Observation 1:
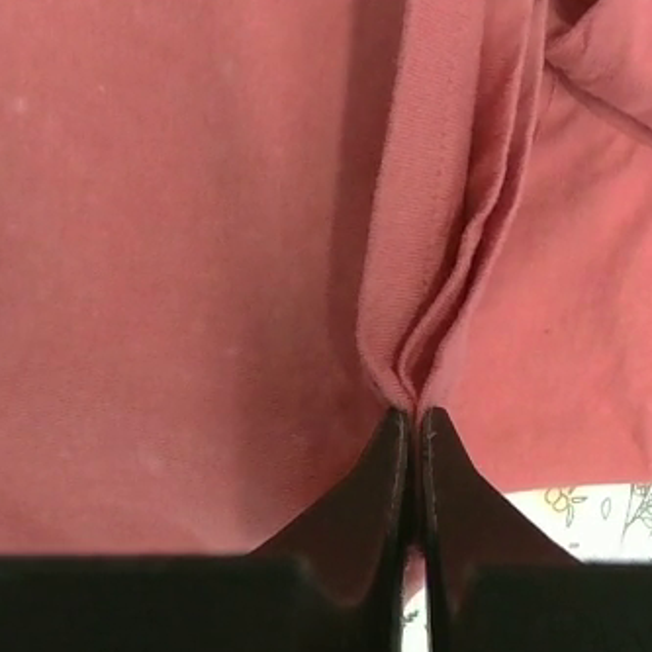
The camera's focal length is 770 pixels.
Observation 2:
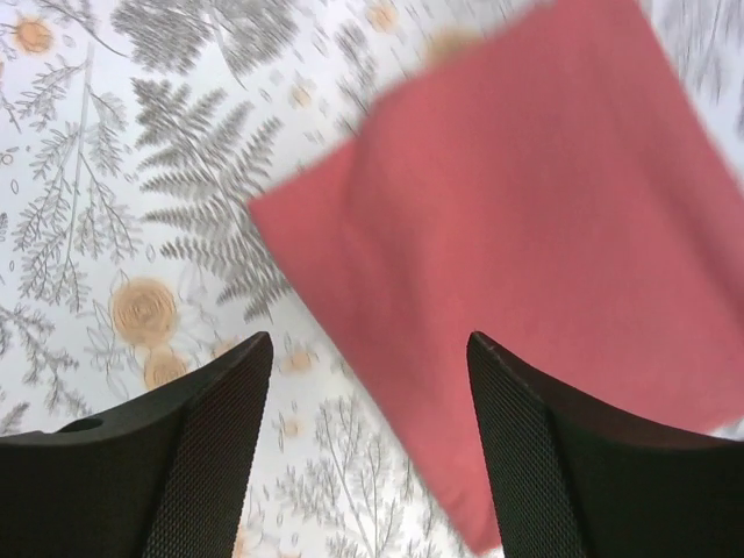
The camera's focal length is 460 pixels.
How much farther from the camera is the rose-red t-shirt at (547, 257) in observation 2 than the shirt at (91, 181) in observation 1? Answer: 9.5 centimetres
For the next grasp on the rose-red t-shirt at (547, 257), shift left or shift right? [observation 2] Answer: Right
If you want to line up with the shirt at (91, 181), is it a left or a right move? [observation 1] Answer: Left
